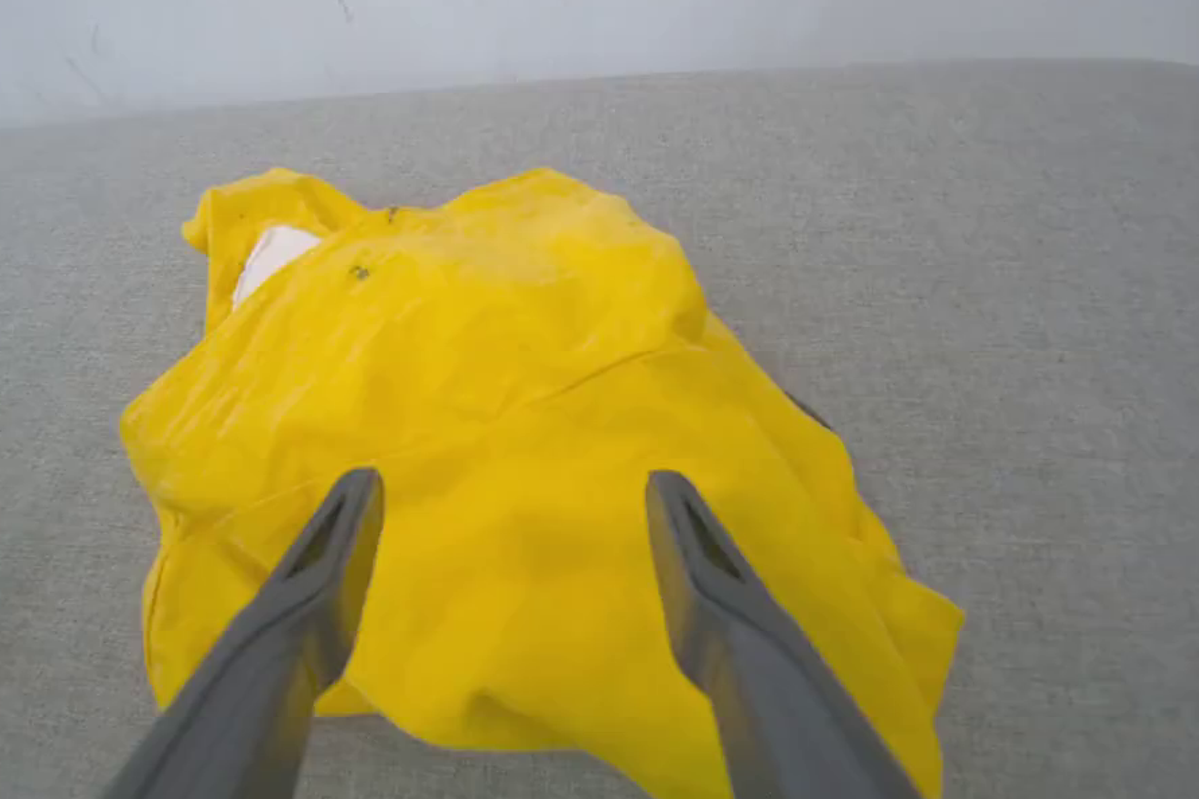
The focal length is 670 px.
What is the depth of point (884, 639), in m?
0.125
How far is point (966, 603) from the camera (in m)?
0.171
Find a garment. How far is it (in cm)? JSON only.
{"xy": [485, 349], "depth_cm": 14.9}
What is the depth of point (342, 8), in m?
0.506
